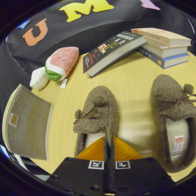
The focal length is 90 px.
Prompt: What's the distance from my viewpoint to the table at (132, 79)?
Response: approx. 25.2cm

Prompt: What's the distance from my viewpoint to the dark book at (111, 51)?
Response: approx. 26.4cm

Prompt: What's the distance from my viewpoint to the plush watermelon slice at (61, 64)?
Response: approx. 35.6cm

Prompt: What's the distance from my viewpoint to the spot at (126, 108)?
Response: approx. 20.2cm

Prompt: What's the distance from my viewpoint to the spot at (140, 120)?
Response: approx. 16.9cm

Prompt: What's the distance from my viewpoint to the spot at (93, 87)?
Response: approx. 30.5cm

